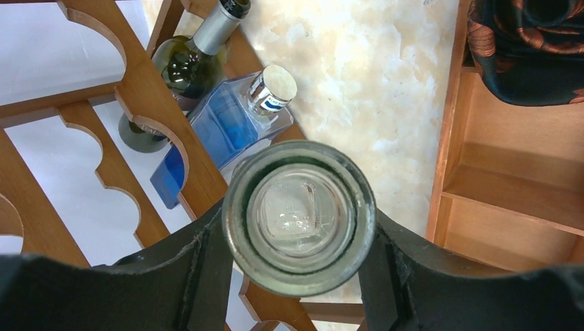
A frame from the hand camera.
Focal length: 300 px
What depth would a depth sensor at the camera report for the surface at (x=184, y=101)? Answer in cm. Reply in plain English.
In camera coordinates, the surface at (x=184, y=101) has a depth of 34 centimetres.
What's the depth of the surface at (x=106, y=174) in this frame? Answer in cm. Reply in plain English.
Looking through the camera, the surface at (x=106, y=174) is about 39 centimetres away.
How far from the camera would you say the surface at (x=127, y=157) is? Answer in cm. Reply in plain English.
In this image, the depth of the surface at (x=127, y=157) is roughly 45 centimetres.
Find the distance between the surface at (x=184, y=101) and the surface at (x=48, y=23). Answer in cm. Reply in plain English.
The distance of the surface at (x=184, y=101) from the surface at (x=48, y=23) is about 22 centimetres.
